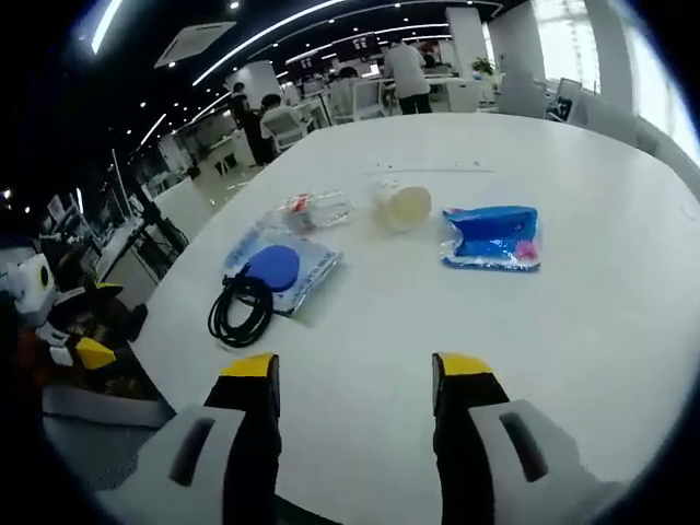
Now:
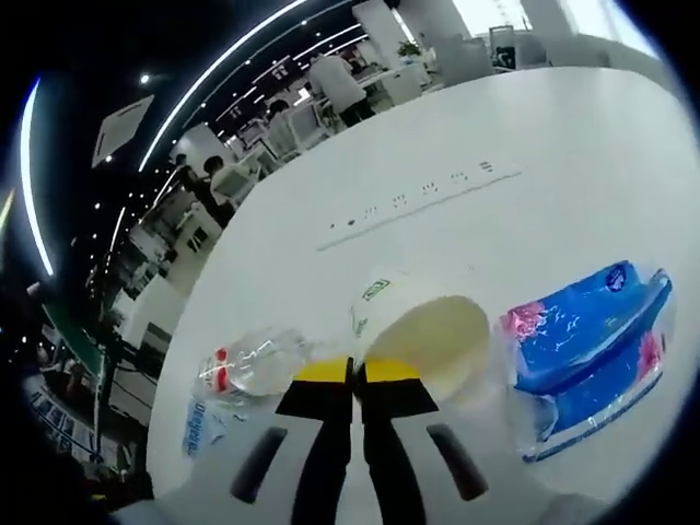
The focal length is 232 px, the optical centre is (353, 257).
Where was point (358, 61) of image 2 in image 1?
[434, 56]
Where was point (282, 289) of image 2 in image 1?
[338, 186]
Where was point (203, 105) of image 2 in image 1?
[275, 45]
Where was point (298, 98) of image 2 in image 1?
[367, 72]
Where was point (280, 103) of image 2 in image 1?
[350, 70]
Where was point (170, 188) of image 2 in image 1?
[212, 110]
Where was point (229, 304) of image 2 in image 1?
[289, 191]
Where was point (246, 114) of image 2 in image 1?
[314, 67]
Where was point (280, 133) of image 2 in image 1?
[341, 96]
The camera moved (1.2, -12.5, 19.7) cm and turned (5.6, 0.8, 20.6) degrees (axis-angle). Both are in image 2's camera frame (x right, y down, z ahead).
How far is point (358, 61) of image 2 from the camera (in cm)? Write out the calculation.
Same point in image 1: (434, 56)
Lens distortion: too large to triangulate
Estimated depth ≈ 343.4 cm
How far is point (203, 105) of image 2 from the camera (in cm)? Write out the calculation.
Same point in image 1: (275, 45)
Lens distortion: too large to triangulate
Estimated depth ≈ 349.6 cm
